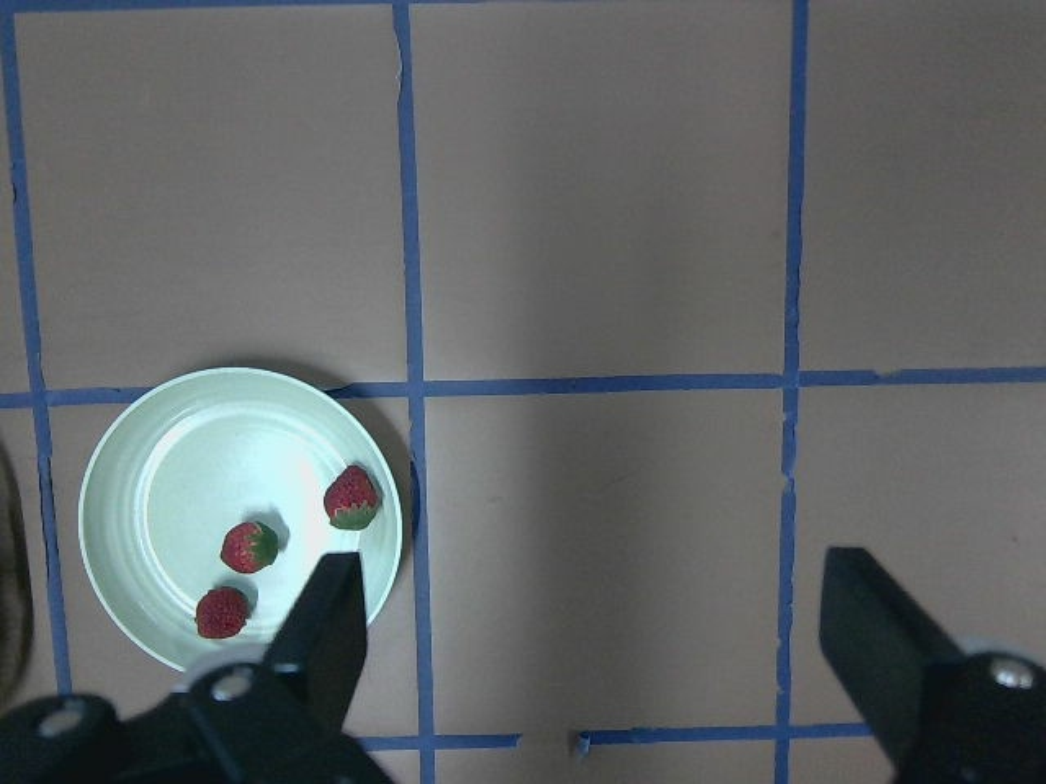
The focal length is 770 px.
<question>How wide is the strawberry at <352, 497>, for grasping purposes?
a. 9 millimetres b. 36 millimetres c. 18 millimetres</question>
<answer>b</answer>
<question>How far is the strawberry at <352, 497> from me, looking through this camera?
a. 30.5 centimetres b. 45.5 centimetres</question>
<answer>b</answer>
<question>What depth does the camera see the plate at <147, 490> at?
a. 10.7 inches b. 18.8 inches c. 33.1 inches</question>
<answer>b</answer>
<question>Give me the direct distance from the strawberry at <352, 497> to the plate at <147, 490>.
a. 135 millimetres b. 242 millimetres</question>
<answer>a</answer>
